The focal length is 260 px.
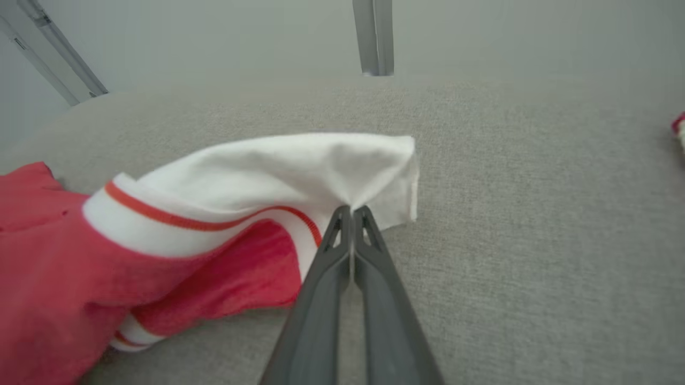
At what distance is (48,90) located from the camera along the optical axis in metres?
0.81

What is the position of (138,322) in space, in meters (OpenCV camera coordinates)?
(-0.083, 0.054, 0.105)

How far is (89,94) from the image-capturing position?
0.92 meters

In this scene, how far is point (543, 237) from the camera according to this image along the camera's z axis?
0.12 m

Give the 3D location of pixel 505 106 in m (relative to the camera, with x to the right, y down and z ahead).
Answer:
(0.128, -0.066, 0.203)

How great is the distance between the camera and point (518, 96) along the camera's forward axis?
0.697ft

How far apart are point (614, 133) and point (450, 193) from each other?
4.83 inches

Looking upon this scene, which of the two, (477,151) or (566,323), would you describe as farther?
(477,151)

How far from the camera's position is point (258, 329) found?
0.12m

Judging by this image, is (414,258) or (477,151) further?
(477,151)

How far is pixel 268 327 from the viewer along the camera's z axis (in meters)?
0.12

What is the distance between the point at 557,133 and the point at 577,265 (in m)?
0.10

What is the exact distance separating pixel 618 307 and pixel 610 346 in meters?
0.02

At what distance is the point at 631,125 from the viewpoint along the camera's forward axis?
0.17 meters

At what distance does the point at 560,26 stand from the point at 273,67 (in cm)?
58.3

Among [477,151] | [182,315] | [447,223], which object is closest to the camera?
[182,315]

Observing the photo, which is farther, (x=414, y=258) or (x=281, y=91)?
(x=281, y=91)

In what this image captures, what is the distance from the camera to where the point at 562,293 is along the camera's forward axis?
105 mm

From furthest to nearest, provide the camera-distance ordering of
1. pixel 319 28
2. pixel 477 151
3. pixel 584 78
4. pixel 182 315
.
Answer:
pixel 319 28
pixel 584 78
pixel 477 151
pixel 182 315

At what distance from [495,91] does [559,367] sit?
0.21 metres

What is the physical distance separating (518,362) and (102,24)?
1.13m

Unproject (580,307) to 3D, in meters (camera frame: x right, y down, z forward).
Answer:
(0.095, 0.046, 0.101)

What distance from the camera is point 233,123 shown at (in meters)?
0.25
